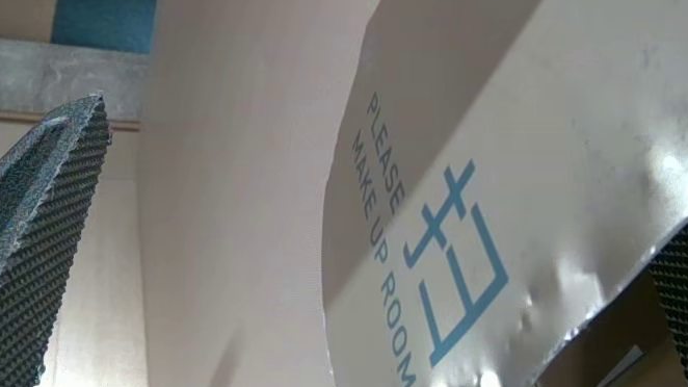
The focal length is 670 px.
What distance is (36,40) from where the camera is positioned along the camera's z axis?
137.4 cm

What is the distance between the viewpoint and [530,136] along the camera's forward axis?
0.284 feet

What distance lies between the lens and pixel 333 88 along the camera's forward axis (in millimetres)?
324

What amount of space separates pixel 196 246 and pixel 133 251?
50.8 centimetres

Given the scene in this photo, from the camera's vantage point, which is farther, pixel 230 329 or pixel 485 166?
pixel 230 329

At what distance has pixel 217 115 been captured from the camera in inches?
22.65

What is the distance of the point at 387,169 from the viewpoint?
131 millimetres

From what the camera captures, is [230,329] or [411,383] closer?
[411,383]

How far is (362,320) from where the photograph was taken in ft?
0.45

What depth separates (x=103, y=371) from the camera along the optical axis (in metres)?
0.97

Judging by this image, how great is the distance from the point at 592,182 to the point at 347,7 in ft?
0.82

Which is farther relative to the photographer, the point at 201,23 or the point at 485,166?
the point at 201,23

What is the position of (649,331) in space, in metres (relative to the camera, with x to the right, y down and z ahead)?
(0.056, 0.025, 0.128)

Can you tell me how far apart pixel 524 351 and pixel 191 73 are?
673 millimetres

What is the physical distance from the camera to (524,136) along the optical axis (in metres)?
0.09

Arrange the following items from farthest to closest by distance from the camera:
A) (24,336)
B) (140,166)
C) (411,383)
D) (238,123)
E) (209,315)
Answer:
1. (140,166)
2. (209,315)
3. (238,123)
4. (411,383)
5. (24,336)

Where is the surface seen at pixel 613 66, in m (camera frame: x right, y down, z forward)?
(0.028, -0.014, 0.072)

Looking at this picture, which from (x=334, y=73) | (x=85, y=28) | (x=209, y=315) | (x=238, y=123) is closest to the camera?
(x=334, y=73)

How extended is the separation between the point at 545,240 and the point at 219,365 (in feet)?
1.63

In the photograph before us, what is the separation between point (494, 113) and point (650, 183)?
29 millimetres

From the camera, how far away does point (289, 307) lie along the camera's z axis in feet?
1.24

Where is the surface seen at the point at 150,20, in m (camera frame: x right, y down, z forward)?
(-0.447, -0.401, 1.502)
